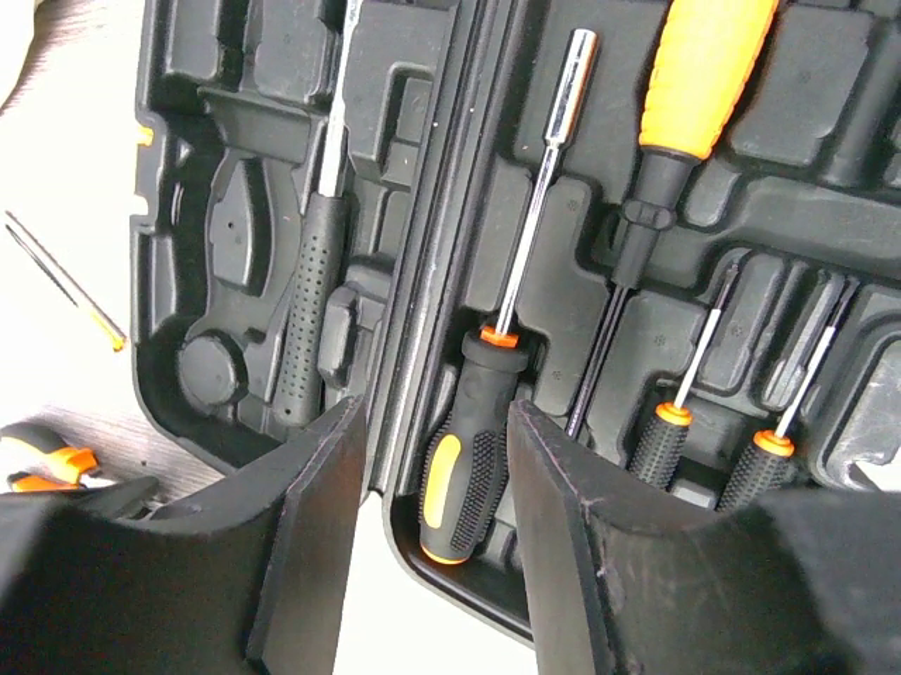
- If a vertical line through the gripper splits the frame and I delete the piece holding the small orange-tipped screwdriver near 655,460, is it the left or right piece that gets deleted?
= right
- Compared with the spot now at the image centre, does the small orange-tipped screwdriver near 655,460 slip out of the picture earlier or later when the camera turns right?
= later
